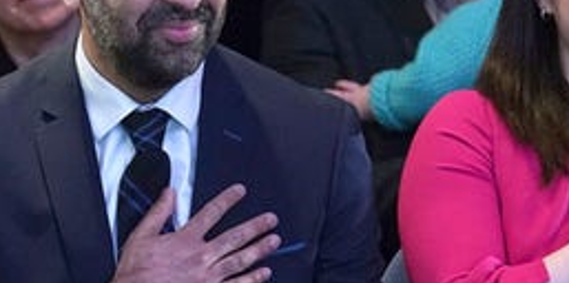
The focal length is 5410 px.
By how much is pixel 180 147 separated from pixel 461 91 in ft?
2.26

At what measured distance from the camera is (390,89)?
9.49 meters

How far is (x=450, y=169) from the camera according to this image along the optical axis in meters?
8.00

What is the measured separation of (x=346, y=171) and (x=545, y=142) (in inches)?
14.7

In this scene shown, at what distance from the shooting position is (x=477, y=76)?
872cm

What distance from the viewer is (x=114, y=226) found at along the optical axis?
766 cm

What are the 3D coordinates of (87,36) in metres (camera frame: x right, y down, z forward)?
(-0.28, -0.15, 7.80)

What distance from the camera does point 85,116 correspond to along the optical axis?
25.4ft

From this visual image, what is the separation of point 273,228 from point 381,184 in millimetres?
1679

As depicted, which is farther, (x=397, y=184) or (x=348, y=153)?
(x=397, y=184)

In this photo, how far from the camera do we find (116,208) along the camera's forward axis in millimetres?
7680

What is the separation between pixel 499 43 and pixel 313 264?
2.33 ft

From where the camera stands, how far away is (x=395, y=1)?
10.3 metres

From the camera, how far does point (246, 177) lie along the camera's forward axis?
7696 mm

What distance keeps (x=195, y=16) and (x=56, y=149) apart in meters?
0.29

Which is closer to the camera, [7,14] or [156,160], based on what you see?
[156,160]

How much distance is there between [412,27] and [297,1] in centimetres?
23

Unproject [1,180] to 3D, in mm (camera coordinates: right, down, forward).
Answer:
(-400, 55, 7630)

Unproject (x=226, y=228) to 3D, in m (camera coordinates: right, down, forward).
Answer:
(-0.08, 0.12, 7.64)

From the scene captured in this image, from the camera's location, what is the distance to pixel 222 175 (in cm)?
768
